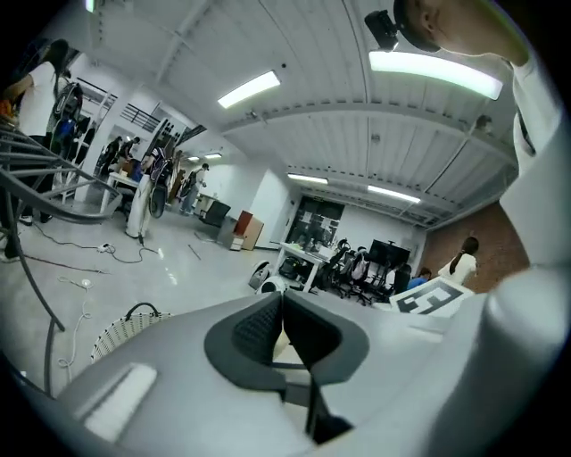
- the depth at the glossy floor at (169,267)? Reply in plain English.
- Measured from the camera, the glossy floor at (169,267) is 4.3 feet away.
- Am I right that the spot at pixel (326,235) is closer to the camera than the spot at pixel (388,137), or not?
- nope
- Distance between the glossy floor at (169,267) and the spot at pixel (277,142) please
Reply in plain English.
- The vector from the glossy floor at (169,267) to the spot at pixel (277,142) has a length of 11.1 feet.
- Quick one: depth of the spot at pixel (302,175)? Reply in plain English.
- The spot at pixel (302,175) has a depth from the camera of 11.4 feet.
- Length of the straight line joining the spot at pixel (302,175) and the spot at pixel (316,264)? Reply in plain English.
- A string stretched from the spot at pixel (302,175) to the spot at pixel (316,264) would measure 8.8 feet.
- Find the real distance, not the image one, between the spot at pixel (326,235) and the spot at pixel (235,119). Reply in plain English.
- Straight-line distance, the spot at pixel (326,235) to the spot at pixel (235,119): 11.2 feet.
